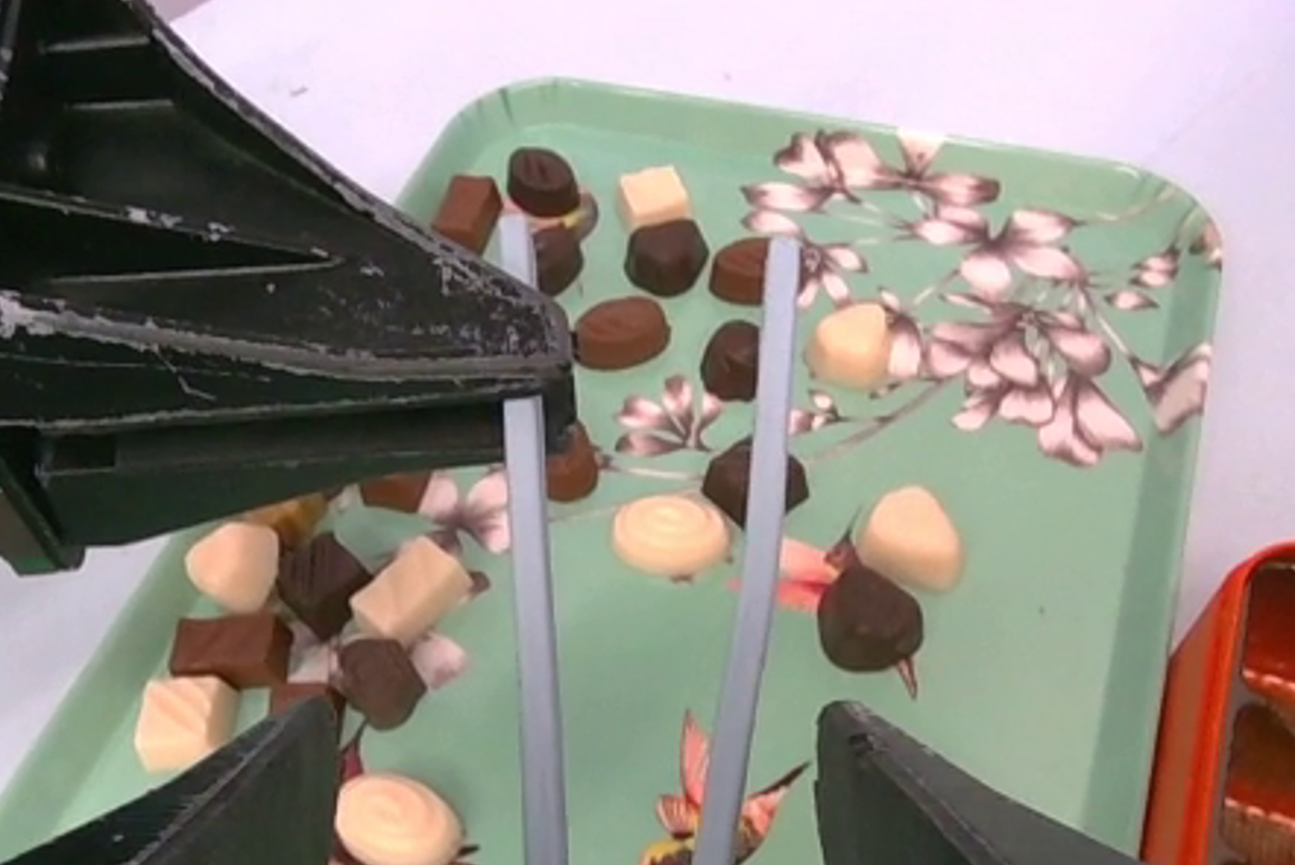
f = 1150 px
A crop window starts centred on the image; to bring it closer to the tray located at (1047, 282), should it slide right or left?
right
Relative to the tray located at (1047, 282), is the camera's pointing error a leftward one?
yes
